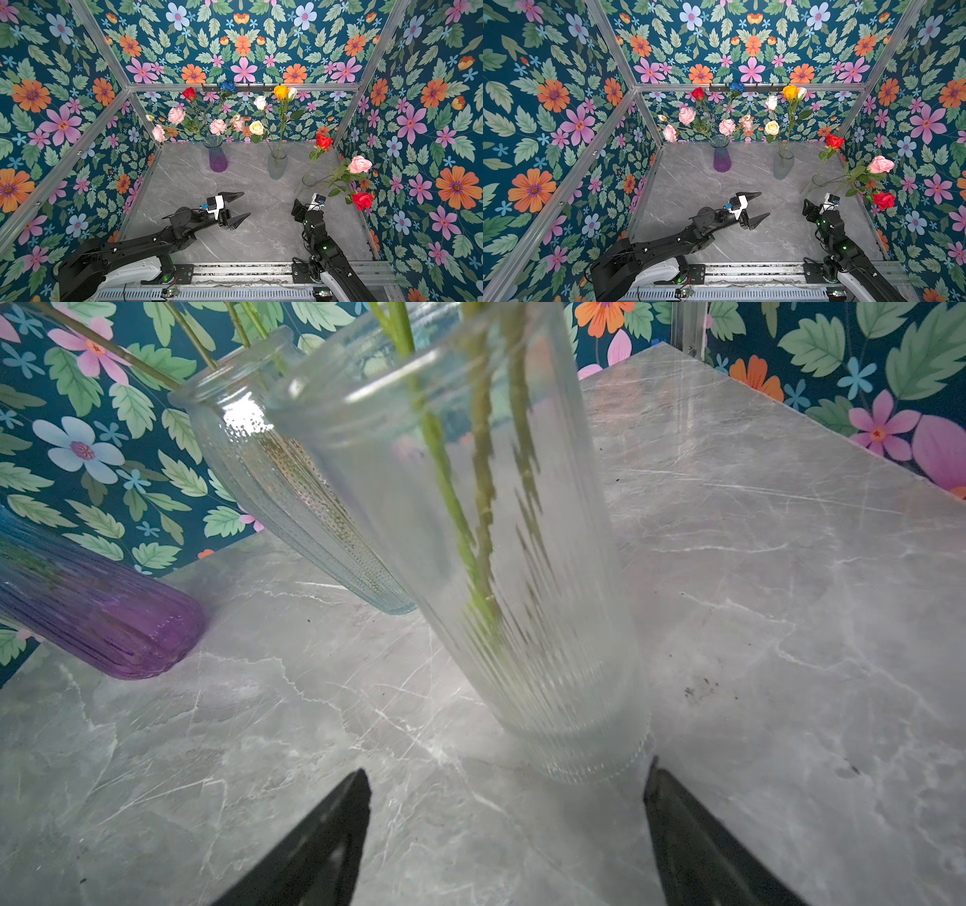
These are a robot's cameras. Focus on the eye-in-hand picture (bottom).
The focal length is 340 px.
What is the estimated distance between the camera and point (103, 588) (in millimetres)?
350

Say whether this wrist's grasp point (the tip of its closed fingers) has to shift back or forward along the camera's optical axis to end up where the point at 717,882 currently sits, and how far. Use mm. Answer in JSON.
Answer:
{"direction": "back", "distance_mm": 31}

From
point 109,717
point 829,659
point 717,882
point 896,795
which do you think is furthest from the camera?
point 109,717

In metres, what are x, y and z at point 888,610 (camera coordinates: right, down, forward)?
(0.214, 0.009, 0.188)

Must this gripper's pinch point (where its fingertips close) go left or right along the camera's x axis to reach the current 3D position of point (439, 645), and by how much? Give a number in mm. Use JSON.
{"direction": "left", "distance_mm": 53}

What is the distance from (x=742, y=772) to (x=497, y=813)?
129 millimetres

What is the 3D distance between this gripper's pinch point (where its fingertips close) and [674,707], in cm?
14.1

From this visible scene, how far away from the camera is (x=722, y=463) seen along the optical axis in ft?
0.97

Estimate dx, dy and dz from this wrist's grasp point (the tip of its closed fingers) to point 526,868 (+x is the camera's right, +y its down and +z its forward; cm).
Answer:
(1.2, 8.2, 8.0)

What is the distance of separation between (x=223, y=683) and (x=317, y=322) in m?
0.42

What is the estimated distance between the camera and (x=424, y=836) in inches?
7.85

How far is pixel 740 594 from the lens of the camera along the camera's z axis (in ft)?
0.73

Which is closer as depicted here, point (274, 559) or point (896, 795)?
point (896, 795)

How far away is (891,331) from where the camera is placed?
0.875 ft

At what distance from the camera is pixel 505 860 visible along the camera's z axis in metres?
0.18

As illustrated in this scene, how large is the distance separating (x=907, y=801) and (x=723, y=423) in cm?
29.9

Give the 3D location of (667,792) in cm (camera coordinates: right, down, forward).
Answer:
(4.0, 4.6, 8.4)

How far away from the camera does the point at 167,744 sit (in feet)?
1.05

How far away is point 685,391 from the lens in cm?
38.0

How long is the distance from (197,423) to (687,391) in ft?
1.43

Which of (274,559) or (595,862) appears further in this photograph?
(274,559)

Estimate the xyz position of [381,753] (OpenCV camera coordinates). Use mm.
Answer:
(-87, 107, 240)

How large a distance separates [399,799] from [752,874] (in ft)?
0.68

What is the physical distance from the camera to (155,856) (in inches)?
10.02

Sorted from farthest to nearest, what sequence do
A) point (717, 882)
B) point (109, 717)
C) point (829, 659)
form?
point (109, 717) > point (829, 659) > point (717, 882)

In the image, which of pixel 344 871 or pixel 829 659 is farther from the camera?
pixel 829 659

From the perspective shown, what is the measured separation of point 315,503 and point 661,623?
0.24m
